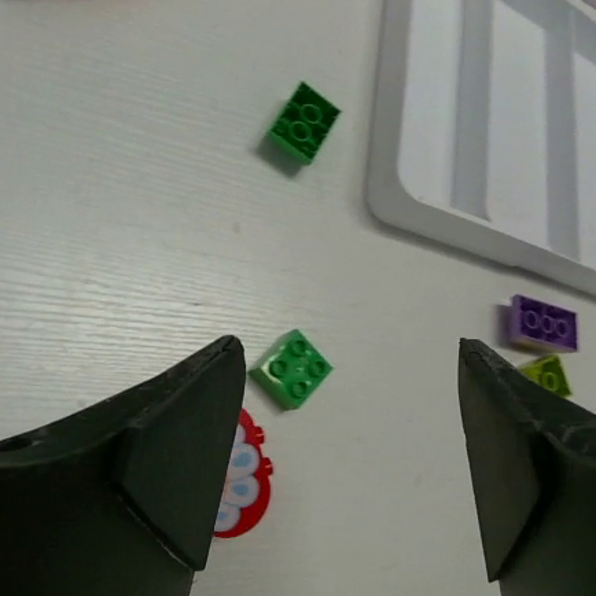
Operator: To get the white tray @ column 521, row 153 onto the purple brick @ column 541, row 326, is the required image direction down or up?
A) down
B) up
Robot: A
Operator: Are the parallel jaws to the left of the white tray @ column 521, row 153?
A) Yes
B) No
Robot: A
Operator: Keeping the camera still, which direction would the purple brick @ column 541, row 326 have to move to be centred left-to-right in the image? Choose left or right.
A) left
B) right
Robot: A
